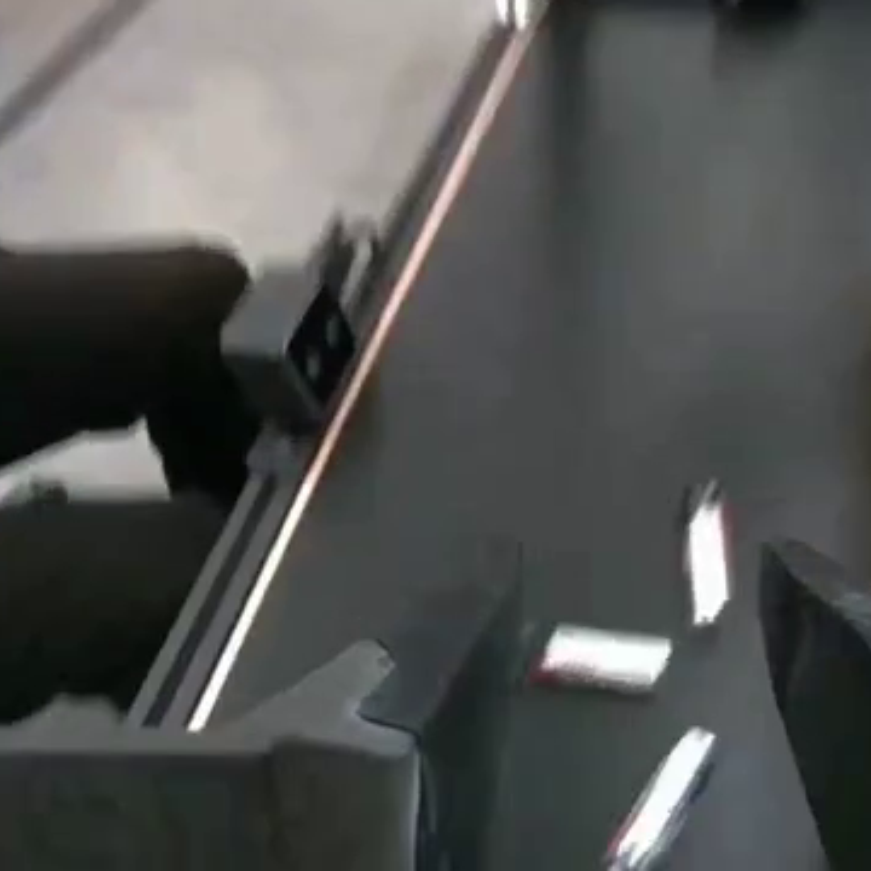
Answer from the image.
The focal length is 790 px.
Q: Give me the fingertip distance to the loose batteries at (603, 659).
A: Roughly 16.0 centimeters
